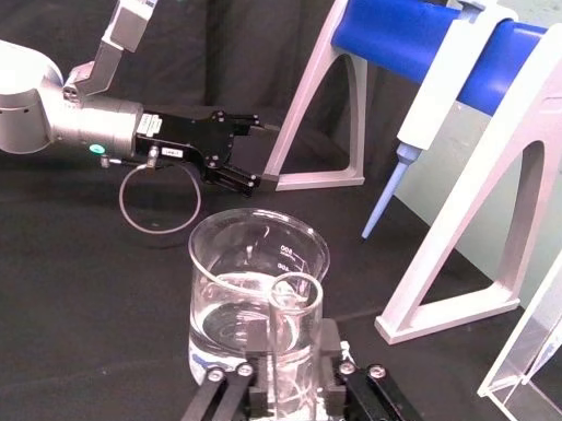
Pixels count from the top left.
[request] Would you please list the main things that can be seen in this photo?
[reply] There is a robot arm with a black gripper, a glass beaker of clear liquid, a clear glass tube in another gripper, a stand with a blue bar, a white pipette with a blue tip, and a clear plastic object at the right edge.
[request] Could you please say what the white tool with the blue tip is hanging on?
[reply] The blue bar of the stand
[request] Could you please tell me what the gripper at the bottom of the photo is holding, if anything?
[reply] It is holding a clear, empty-looking glass tube between its black jaws.
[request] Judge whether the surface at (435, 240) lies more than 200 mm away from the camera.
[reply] yep
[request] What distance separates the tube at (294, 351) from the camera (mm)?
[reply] 133
